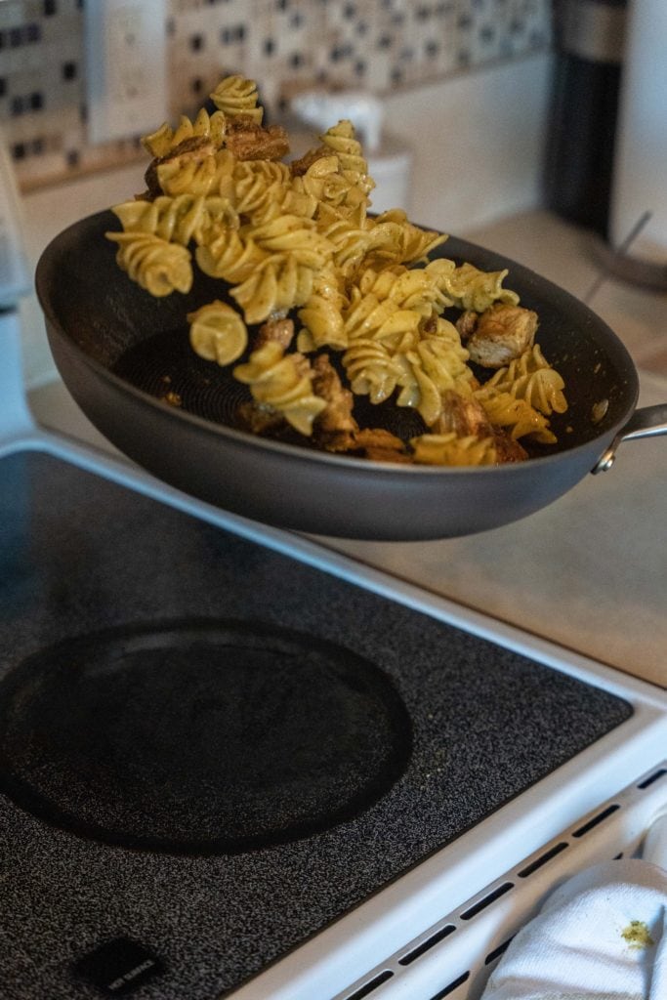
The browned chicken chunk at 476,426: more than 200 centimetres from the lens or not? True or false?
false
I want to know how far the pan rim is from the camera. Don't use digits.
ninety-seven centimetres
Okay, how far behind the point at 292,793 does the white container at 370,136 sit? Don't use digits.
fifty-two centimetres
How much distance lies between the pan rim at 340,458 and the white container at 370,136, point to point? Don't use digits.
sixty-three centimetres
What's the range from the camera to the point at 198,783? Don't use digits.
one hundred three centimetres
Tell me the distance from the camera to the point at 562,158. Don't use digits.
one hundred eighty-three centimetres
